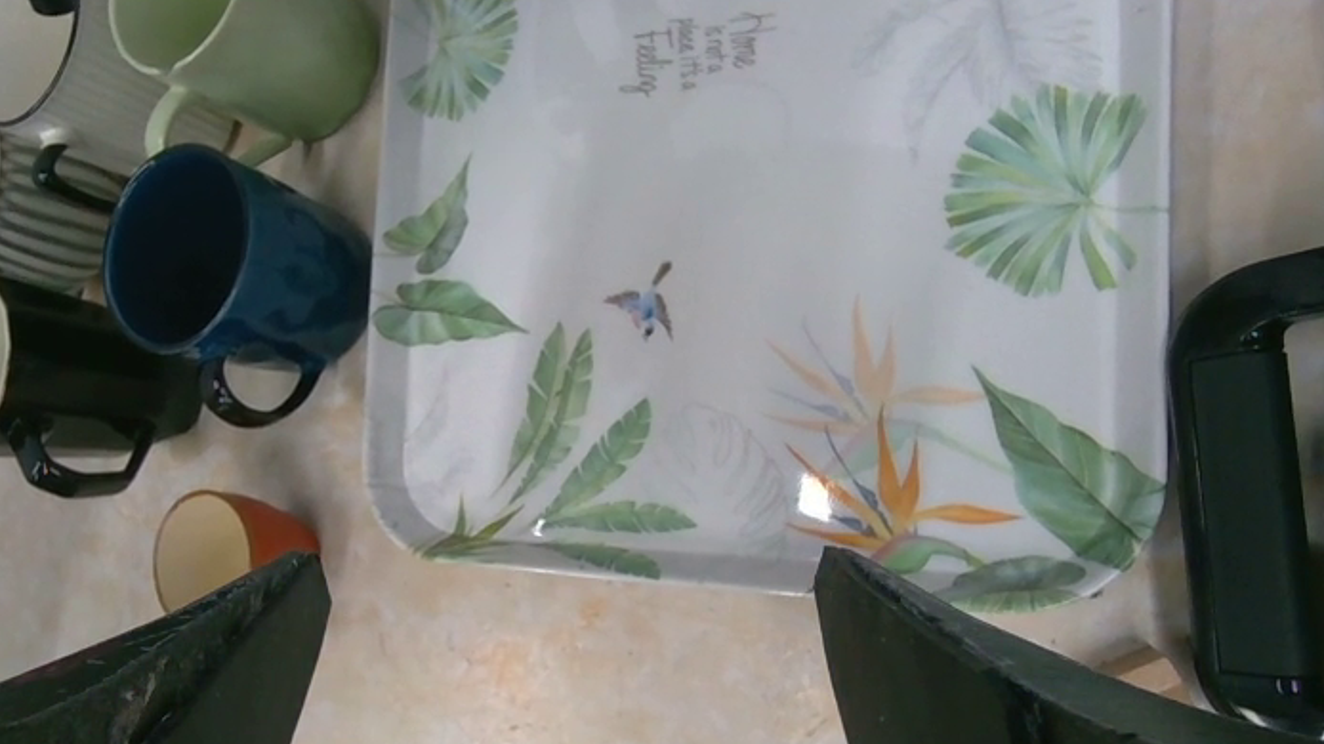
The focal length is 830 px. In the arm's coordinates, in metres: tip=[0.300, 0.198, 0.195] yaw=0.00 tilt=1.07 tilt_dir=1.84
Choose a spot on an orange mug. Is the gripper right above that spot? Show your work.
Orange mug: pixel (224, 531)
Where the gripper would land: (780, 566)
Offset right in the image ≈ -0.234 m
Offset up in the image ≈ 0.015 m
Image right, in the arm's axes = (cos(yaw), sin(yaw)) = (cos(0.00), sin(0.00)) = (1.000, 0.000)
Image up, in the arm's axes = (-sin(yaw), cos(yaw)) = (0.000, 1.000)
Move = offset right × image right + offset up × image up = -0.234 × (1.000, 0.000) + 0.015 × (0.000, 1.000) = (-0.234, 0.015) m
Goal = tip + move = (0.300, 0.198) + (-0.234, 0.015) = (0.066, 0.213) m
Distance to move = √((-0.234)² + 0.015²) = 0.234 m
Lined up (within 0.02 m)? 0.234 ≥ 0.02, so no
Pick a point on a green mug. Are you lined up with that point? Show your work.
Green mug: pixel (262, 52)
Where the gripper would land: (780, 566)
Offset right in the image ≈ -0.203 m
Offset up in the image ≈ 0.221 m
Image right, in the arm's axes = (cos(yaw), sin(yaw)) = (cos(0.00), sin(0.00)) = (1.000, 0.000)
Image up, in the arm's axes = (-sin(yaw), cos(yaw)) = (0.000, 1.000)
Move = offset right × image right + offset up × image up = -0.203 × (1.000, 0.000) + 0.221 × (0.000, 1.000) = (-0.203, 0.221) m
Goal = tip + move = (0.300, 0.198) + (-0.203, 0.221) = (0.097, 0.419) m
Distance to move = √((-0.203)² + 0.221²) = 0.300 m
Lined up (within 0.02 m)? 0.300 ≥ 0.02, so no
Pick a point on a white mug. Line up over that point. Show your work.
White mug: pixel (48, 81)
Where the gripper would land: (780, 566)
Offset right in the image ≈ -0.317 m
Offset up in the image ≈ 0.226 m
Image right, in the arm's axes = (cos(yaw), sin(yaw)) = (cos(0.00), sin(0.00)) = (1.000, 0.000)
Image up, in the arm's axes = (-sin(yaw), cos(yaw)) = (0.000, 1.000)
Move = offset right × image right + offset up × image up = -0.317 × (1.000, 0.000) + 0.226 × (0.000, 1.000) = (-0.317, 0.226) m
Goal = tip + move = (0.300, 0.198) + (-0.317, 0.226) = (-0.017, 0.424) m
Distance to move = √((-0.317)² + 0.226²) = 0.389 m
Lined up before moving (within 0.02 m)? 0.389 ≥ 0.02, so no
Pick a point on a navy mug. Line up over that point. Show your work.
Navy mug: pixel (268, 264)
Where the gripper would land: (780, 566)
Offset right in the image ≈ -0.194 m
Offset up in the image ≈ 0.124 m
Image right, in the arm's axes = (cos(yaw), sin(yaw)) = (cos(0.00), sin(0.00)) = (1.000, 0.000)
Image up, in the arm's axes = (-sin(yaw), cos(yaw)) = (0.000, 1.000)
Move = offset right × image right + offset up × image up = -0.194 × (1.000, 0.000) + 0.124 × (0.000, 1.000) = (-0.194, 0.124) m
Goal = tip + move = (0.300, 0.198) + (-0.194, 0.124) = (0.106, 0.322) m
Distance to move = √((-0.194)² + 0.124²) = 0.230 m
Lined up before moving (within 0.02 m)? 0.230 ≥ 0.02, so no
